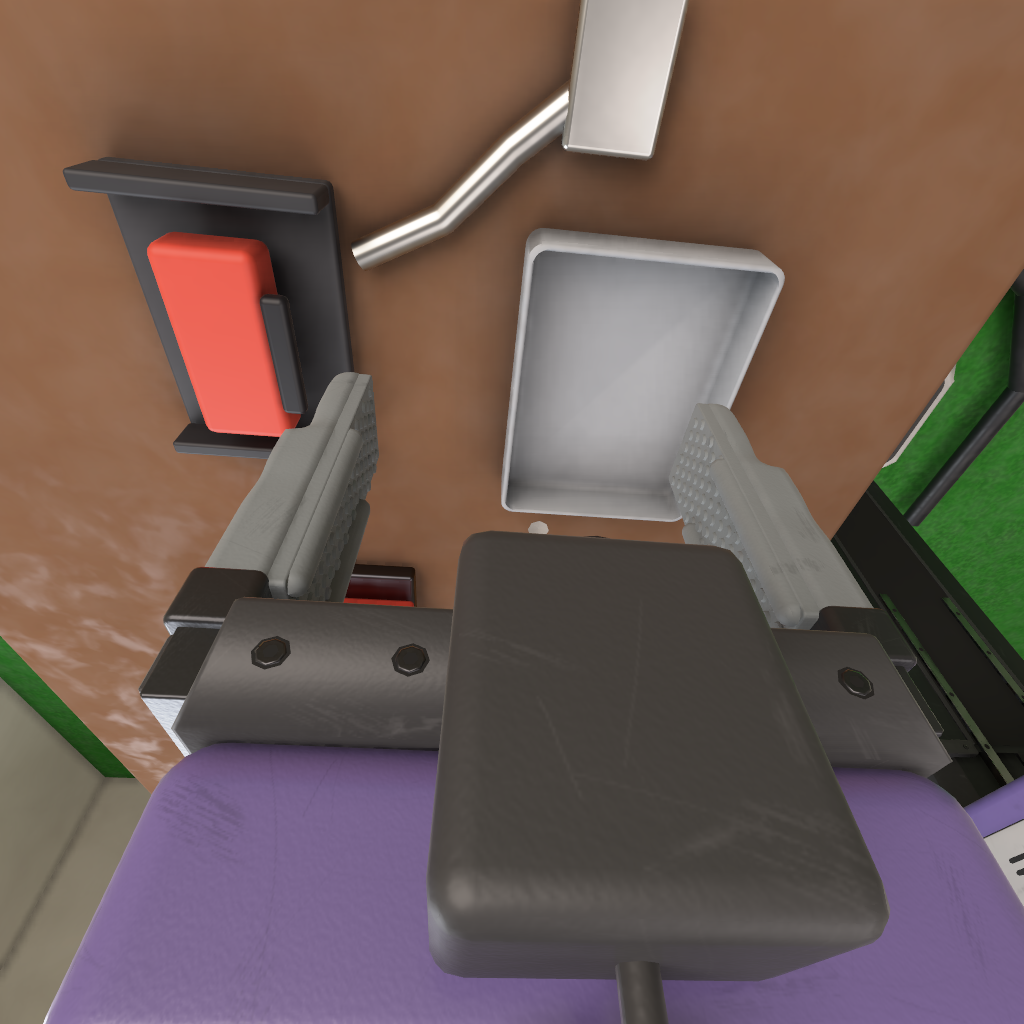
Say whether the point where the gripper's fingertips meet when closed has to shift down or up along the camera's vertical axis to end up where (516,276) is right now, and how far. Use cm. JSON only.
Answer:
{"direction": "up", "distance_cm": 9.6}

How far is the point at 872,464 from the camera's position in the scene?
13.85 inches

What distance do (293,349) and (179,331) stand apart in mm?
51

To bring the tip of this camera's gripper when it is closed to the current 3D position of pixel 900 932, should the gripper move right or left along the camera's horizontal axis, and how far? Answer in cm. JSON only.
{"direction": "right", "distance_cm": 3.2}

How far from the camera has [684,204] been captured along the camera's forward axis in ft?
0.81

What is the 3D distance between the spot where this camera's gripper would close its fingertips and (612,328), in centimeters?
15.6

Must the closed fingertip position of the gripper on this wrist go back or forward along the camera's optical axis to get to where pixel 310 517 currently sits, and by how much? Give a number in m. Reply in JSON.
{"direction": "back", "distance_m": 0.056}

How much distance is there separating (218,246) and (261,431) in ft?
0.30

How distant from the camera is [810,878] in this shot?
3.5 centimetres

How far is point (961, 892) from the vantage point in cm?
5.4

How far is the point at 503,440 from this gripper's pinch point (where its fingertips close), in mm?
181

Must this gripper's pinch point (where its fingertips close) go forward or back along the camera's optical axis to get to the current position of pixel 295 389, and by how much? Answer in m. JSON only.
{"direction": "forward", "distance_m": 0.105}

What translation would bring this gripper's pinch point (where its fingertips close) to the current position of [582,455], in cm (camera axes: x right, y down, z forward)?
(4.0, -1.2, 18.5)

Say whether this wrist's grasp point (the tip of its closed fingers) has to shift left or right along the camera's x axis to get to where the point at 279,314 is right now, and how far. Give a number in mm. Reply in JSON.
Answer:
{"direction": "left", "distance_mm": 111}

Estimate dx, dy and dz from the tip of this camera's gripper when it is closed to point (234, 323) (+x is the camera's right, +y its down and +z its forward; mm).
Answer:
(-133, -62, 84)

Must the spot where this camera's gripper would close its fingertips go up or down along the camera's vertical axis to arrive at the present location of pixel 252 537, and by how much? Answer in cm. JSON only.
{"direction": "down", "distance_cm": 2.9}

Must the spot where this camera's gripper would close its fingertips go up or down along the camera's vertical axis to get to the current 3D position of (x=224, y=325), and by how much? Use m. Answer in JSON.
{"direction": "up", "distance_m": 0.061}

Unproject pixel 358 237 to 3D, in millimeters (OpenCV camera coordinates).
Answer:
(-75, -134, 256)

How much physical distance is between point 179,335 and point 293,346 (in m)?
0.05

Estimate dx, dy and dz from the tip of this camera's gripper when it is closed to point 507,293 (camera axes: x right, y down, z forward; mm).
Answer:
(-8, -90, 118)
